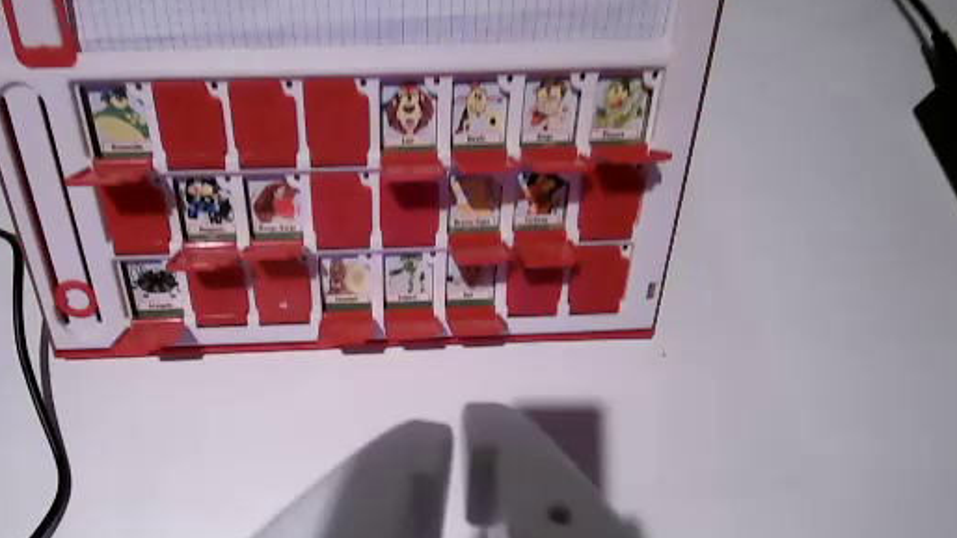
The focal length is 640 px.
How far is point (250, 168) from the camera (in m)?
0.288
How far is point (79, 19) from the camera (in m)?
0.257
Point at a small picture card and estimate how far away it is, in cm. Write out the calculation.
Position in the image: (410, 105)
Endpoints: (382, 115), (434, 115)
Size in pixels = 434 - 382 = 52 px
True size: about 2.3 cm
Distance = focal length * true size / size in pixels = 640 * 2.3 / 52 = 28.3 cm
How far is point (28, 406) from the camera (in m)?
0.331
